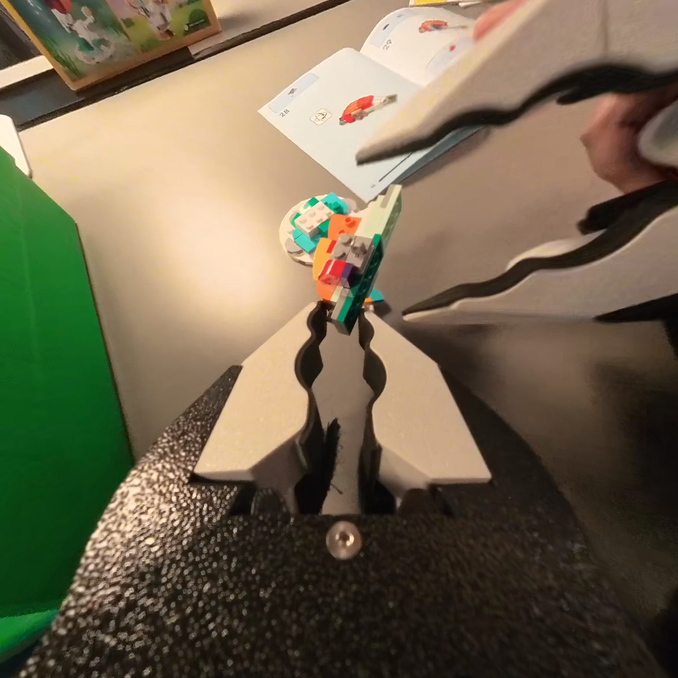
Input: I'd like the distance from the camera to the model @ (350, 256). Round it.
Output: 13 centimetres
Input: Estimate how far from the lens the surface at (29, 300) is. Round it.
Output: 15 centimetres
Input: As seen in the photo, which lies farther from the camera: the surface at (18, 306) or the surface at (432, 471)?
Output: The surface at (18, 306)
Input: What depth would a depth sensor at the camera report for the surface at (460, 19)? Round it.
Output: 31 centimetres
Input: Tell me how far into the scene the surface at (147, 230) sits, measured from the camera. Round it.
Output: 24 centimetres
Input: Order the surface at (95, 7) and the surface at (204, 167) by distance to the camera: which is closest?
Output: The surface at (204, 167)
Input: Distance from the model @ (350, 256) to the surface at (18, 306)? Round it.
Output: 16 centimetres
